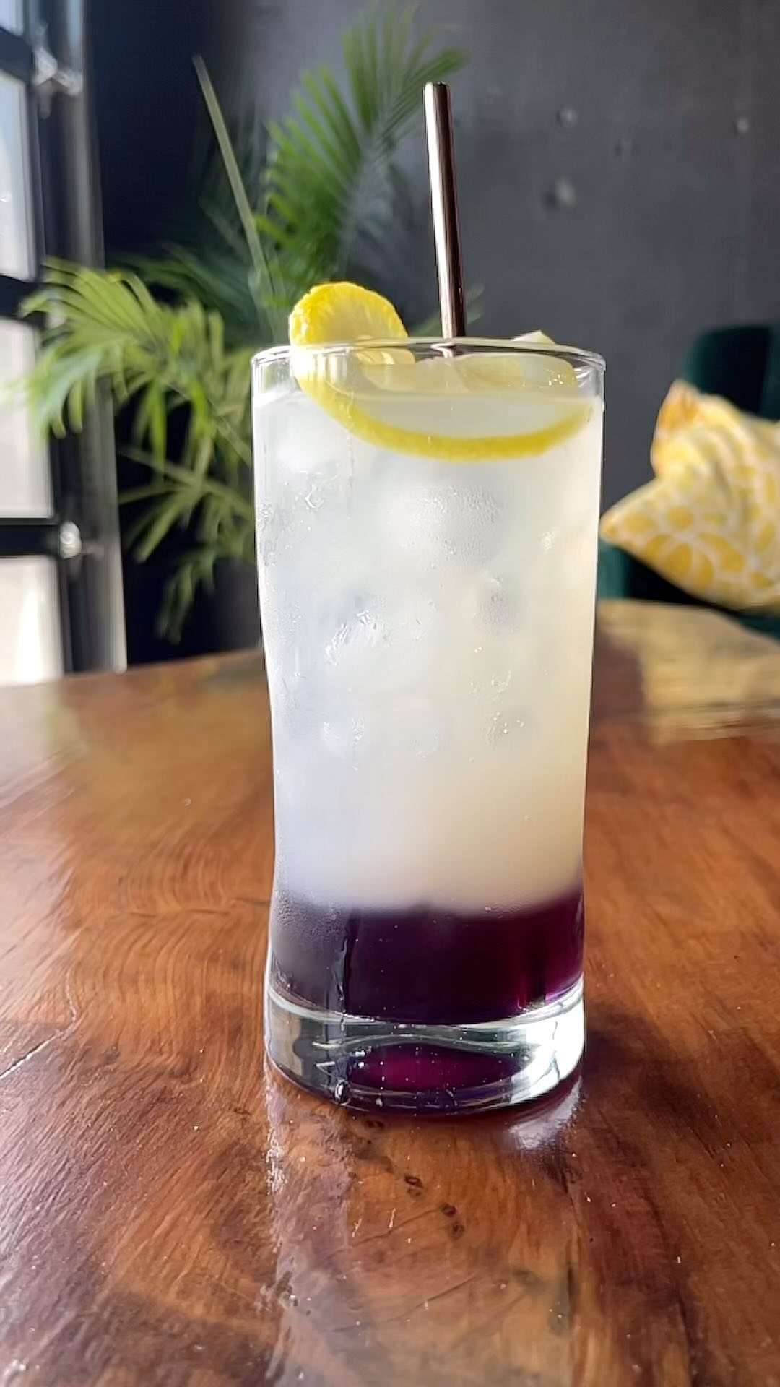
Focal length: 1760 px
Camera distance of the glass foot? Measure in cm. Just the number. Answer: 35.3
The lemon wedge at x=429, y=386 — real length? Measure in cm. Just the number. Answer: 6.0
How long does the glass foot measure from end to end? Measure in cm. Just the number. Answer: 6.3
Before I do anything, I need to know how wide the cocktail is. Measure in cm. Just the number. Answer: 6.5
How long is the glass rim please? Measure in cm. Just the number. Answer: 6.8
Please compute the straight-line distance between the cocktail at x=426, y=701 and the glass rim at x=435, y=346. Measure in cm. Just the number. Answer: 7.1
